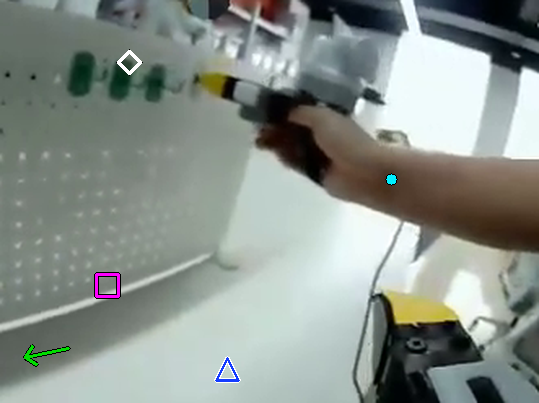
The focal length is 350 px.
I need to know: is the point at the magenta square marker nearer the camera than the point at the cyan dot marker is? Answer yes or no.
No
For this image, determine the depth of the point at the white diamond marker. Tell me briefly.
It's 32.2 cm away.
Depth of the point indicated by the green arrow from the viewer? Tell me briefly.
About 29.7 cm from the camera.
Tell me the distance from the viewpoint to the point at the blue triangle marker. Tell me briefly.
42.0 cm, roughly.
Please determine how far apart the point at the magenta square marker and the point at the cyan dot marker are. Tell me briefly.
Approximately 39.2 cm.
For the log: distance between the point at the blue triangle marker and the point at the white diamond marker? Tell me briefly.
Just about 39.6 cm.
